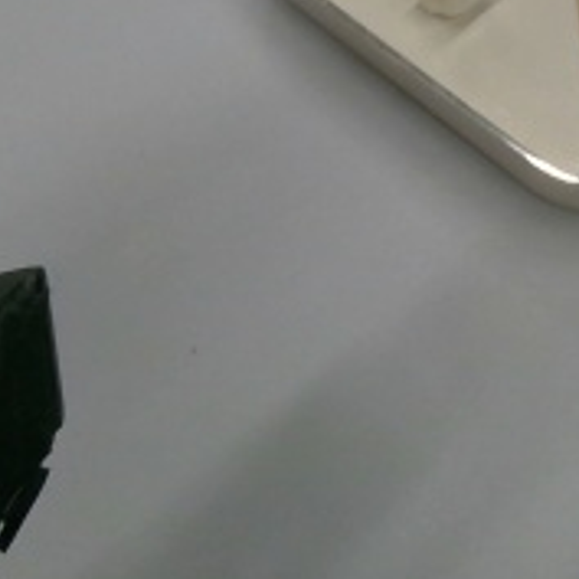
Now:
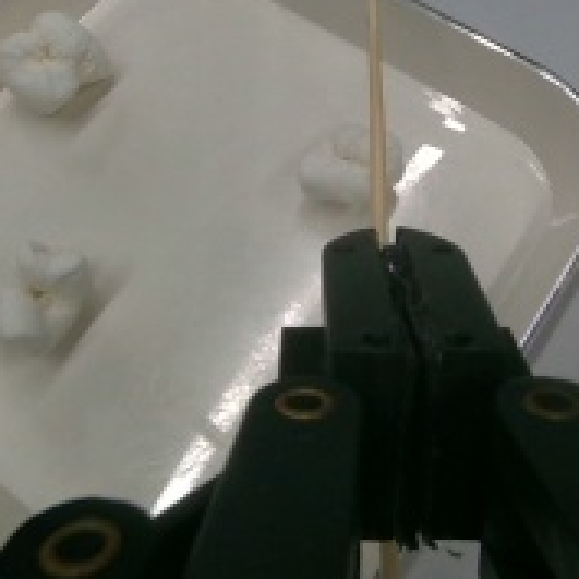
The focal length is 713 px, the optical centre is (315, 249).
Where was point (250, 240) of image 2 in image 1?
out of view
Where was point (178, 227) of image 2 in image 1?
out of view
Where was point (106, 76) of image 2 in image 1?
out of view
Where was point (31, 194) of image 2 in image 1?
out of view
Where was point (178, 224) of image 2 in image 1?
out of view
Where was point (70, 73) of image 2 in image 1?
out of view
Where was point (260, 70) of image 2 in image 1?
out of view
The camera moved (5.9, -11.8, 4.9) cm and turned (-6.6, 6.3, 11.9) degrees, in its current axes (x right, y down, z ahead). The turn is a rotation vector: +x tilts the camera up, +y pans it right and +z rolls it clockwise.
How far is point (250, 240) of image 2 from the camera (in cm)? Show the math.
In image 1: out of view, so can't triangulate
Depth by eye ≈ 16.6 cm
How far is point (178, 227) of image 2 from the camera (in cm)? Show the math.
In image 1: out of view, so can't triangulate
Depth by eye ≈ 16.7 cm
